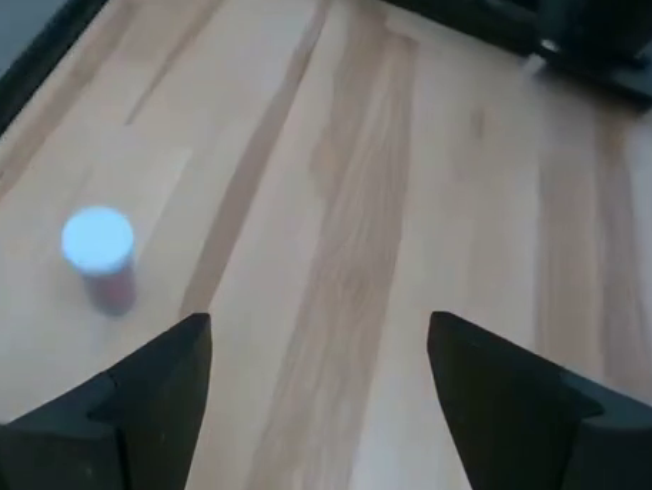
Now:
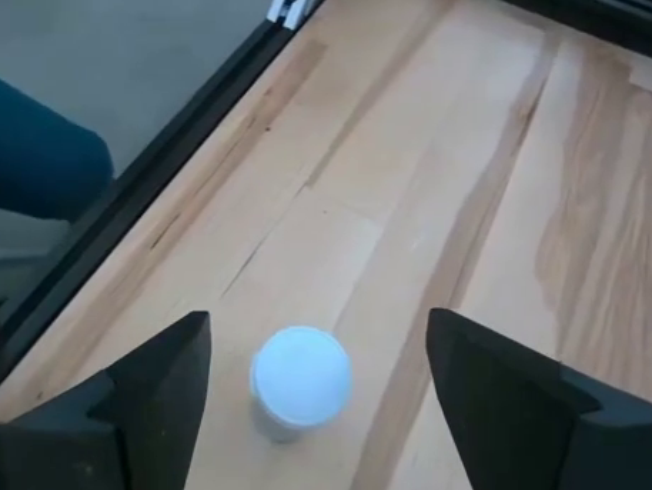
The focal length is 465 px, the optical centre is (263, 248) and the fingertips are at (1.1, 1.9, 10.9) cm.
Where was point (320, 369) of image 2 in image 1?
[110, 230]
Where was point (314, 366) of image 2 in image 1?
[107, 232]
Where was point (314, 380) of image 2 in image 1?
[106, 235]
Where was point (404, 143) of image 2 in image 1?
[208, 83]
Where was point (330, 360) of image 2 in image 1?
[118, 226]
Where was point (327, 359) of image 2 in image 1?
[116, 226]
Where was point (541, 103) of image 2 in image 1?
[317, 46]
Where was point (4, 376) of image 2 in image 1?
out of view
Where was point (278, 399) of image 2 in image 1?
[81, 255]
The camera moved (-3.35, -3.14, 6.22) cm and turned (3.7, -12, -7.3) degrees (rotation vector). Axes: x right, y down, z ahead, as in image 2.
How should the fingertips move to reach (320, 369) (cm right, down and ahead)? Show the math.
In image 1: (110, 230)
Lens distortion: small
With the camera's turn undone = (110, 230) rotated by (-3.7, 12, 7.3) degrees = (214, 248)
Shift in y = 248 - 369 = -121 px
Pixels from centre = 248 - 248 = 0 px
Depth = (focal length · move down - pixels from centre · move ahead) / shift = (465 · (-3.14) - 0 · 6.22) / (-121) = (-1460.1 - 0) / (-121) = -1460.1 / (-121) = 12.1 cm
Right of the camera = (x - centre x) · depth / focal length = (320 - 263) · 12.1 / 465 = 1.5 cm
Down from the camera = (y - centre y) · depth / focal length = (369 - 248) · 12.1 / 465 = 3.1 cm
From the fingertips = (right, down, depth) - fingertips = (1.5, 3.1, 12.1) - (1.1, 1.9, 10.9) = (0.4, 1.2, 1.2) cm
Between the fingers? maybe
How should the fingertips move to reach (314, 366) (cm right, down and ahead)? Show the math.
In image 1: (107, 232)
Lens distortion: small
With the camera's turn undone = (107, 232) rotated by (-3.7, 12, 7.3) degrees = (211, 249)
Shift in y = 249 - 366 = -117 px
Pixels from centre = 249 - 248 = 1 px
Depth = (focal length · move down - pixels from centre · move ahead) / shift = (465 · (-3.14) - 1 · 6.22) / (-117) = (-1460.1 - 6.22) / (-117) = -1466.32 / (-117) = 12.5 cm
Right of the camera = (x - centre x) · depth / focal length = (314 - 263) · 12.5 / 465 = 1.4 cm
Down from the camera = (y - centre y) · depth / focal length = (366 - 248) · 12.5 / 465 = 3.2 cm
From the fingertips = (right, down, depth) - fingertips = (1.4, 3.2, 12.5) - (1.1, 1.9, 10.9) = (0.3, 1.3, 1.6) cm
Between the fingers? no
